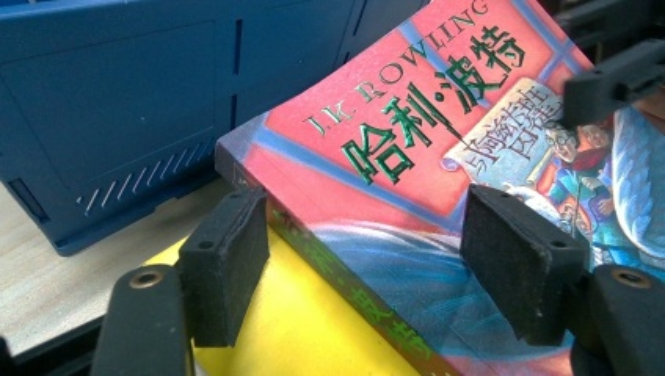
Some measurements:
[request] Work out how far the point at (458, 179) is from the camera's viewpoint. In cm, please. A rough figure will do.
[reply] approximately 11 cm
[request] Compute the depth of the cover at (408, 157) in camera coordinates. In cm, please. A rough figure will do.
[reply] approximately 11 cm
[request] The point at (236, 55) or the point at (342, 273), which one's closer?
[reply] the point at (342, 273)
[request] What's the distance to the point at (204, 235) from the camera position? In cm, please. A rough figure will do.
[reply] approximately 7 cm
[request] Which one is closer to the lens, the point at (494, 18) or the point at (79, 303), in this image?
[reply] the point at (79, 303)
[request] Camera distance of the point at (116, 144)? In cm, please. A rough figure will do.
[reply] approximately 12 cm
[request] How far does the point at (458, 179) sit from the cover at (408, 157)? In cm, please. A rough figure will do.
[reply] approximately 2 cm
